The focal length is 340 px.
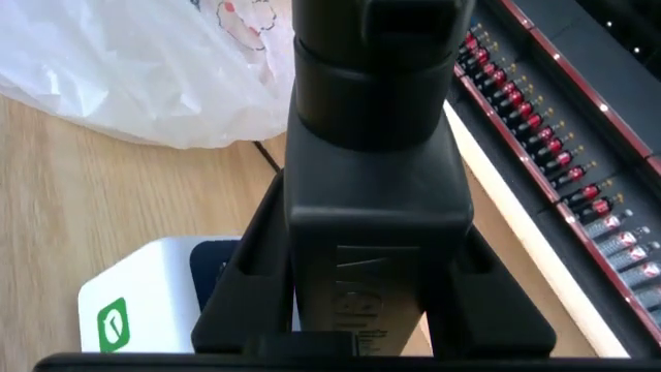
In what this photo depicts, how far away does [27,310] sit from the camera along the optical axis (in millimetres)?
132

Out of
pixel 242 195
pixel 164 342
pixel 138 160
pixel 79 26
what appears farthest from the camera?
pixel 242 195

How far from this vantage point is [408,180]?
71mm

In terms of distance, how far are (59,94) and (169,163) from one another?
79 mm

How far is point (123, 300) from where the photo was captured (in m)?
0.13

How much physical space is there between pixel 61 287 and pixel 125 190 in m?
0.07

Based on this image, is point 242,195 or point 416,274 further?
point 242,195

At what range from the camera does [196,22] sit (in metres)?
0.19

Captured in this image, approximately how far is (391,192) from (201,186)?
21.1 centimetres

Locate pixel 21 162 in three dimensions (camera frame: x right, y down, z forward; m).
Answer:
(-0.145, -0.011, 0.159)

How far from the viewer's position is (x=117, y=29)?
17.2 centimetres

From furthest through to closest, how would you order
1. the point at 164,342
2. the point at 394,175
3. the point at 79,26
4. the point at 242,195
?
the point at 242,195, the point at 79,26, the point at 164,342, the point at 394,175

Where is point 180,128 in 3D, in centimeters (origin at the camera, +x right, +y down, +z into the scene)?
(-9.5, -3.7, 21.7)

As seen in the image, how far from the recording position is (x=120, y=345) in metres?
0.13

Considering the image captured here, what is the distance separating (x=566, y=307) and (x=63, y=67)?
1.121ft

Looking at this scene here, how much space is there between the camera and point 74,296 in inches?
5.78

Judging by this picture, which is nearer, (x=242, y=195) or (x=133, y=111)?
(x=133, y=111)

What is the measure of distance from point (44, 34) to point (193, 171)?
0.383ft

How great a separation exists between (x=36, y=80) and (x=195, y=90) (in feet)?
0.24

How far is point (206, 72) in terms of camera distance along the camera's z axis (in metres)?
0.20

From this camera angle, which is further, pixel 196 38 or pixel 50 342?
pixel 196 38

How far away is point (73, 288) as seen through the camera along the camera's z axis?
0.15 metres

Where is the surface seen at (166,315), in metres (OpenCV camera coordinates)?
(-0.058, 0.047, 0.121)
